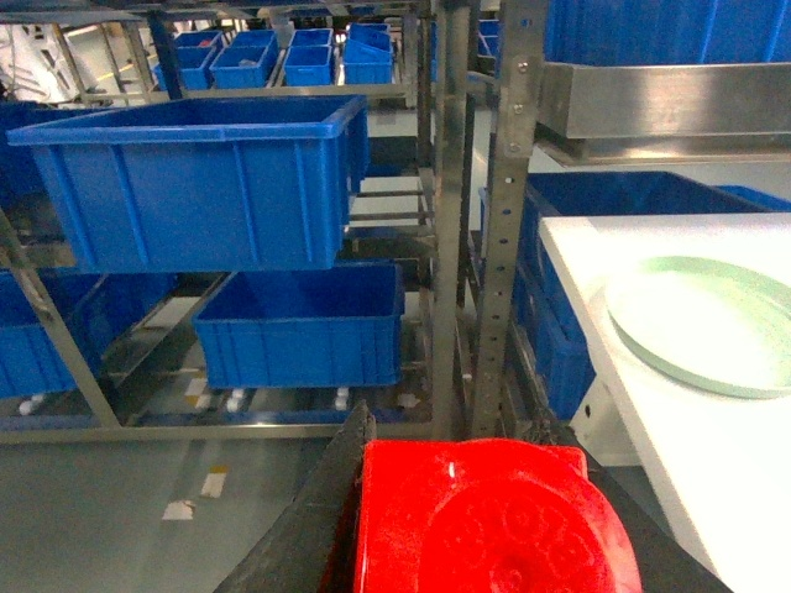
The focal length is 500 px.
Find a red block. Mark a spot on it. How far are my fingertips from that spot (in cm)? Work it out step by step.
Where the fingertips would meet: at (449, 419), depth ≈ 10.1 cm
Red block: at (492, 515), depth ≈ 6.2 cm
Forward = object depth − fingertip depth = 6.2 − 10.1 = -3.9 cm
Right of the fingertips ≈ 0.2 cm
Down from the fingertips ≈ 0.3 cm
Distance = √(forward² + right² + down²) = √((-3.9)² + 0.2² + 0.3²) = 3.9 cm
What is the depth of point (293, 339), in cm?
102.1
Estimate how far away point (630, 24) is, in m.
0.579
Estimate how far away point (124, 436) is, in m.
1.011
